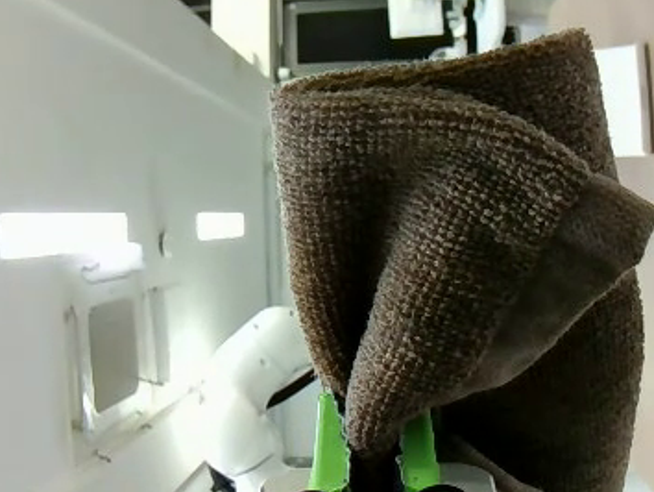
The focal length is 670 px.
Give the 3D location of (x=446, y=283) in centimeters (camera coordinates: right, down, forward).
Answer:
(2.0, 0.6, 11.2)

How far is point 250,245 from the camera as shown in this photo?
18.193 ft

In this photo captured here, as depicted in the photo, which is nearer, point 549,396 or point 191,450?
point 549,396

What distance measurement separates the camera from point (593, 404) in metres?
0.141

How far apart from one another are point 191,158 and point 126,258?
1150 mm

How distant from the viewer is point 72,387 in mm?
2766

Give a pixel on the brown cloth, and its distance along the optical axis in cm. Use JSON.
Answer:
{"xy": [479, 250], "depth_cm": 11.1}

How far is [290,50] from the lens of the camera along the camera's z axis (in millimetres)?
6182

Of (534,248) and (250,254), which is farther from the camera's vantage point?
(250,254)

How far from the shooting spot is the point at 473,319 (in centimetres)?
11.3

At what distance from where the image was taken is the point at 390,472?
122 mm

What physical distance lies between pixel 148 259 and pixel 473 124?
3.650 m

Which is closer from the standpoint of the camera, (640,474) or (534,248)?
(534,248)

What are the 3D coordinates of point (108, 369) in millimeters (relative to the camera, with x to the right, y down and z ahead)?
(-1050, 592, 3094)

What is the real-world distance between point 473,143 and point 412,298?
28 mm

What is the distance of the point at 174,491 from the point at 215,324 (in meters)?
1.277

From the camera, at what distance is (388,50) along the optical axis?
598.5cm

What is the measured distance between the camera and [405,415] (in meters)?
0.119
